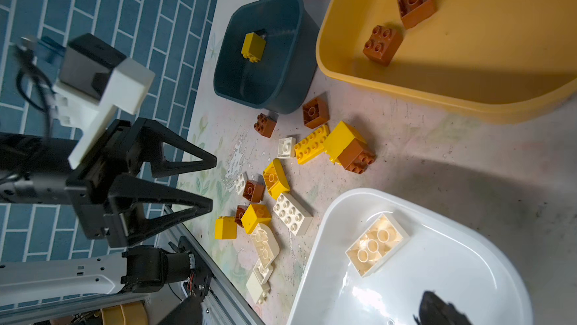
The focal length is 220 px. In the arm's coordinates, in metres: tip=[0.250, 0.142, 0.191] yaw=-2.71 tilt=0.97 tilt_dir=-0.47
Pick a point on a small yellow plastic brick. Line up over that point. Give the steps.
Small yellow plastic brick: pixel (308, 147)
Spot straight below the gripper: (421, 263)
Offset right in the image ~ -0.140 m
Offset up in the image ~ 0.148 m
Image right, in the arm's axes = (cos(yaw), sin(yaw)) = (cos(-2.71), sin(-2.71)) = (-0.908, -0.418)
Image up, in the arm's axes = (-sin(yaw), cos(yaw)) = (0.418, -0.908)
Move = offset right * image right + offset up * image up = -0.140 * (-0.908, -0.418) + 0.148 * (0.418, -0.908) = (0.189, -0.076) m
Goal = tip + move = (0.250, 0.142) + (0.189, -0.076) = (0.439, 0.066) m
Distance to move = sqrt(0.189**2 + (-0.076)**2) = 0.204 m
Lined up before the move (within 0.02 m)? 0.204 >= 0.02, so no
